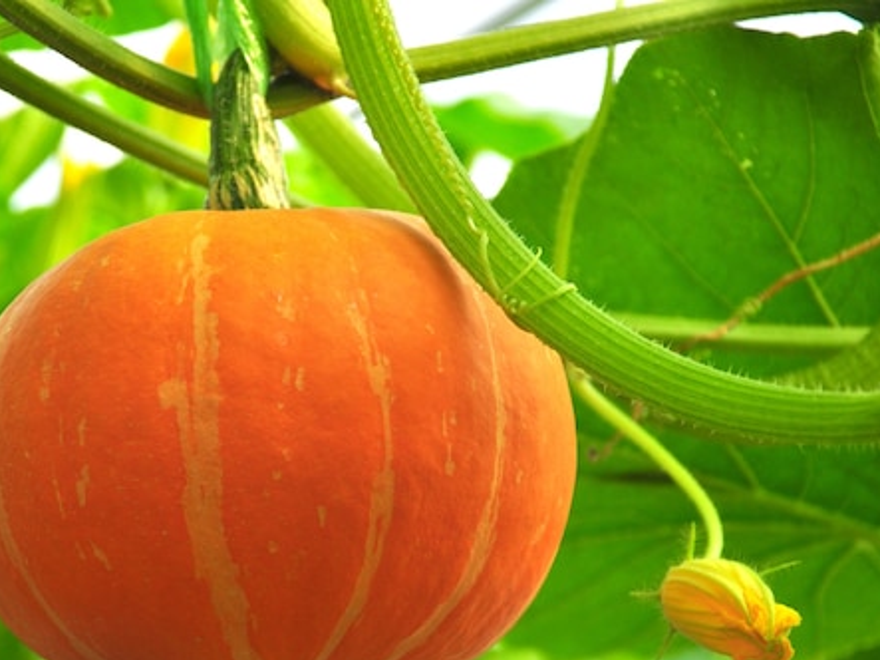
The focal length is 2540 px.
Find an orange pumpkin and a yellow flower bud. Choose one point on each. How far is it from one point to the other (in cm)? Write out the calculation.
Orange pumpkin: pixel (259, 460), depth ≈ 70.5 cm
Yellow flower bud: pixel (728, 611), depth ≈ 74.3 cm
Gap across the image ≈ 14.4 cm
Depth gap = 74.3 − 70.5 = 3.8 cm
Distance = √(gap across the image² + depth gap²) = √(14.4² + 3.8²) = 14.9 cm
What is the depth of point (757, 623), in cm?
74.0
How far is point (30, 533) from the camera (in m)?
0.730
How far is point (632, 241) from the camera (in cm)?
108.7
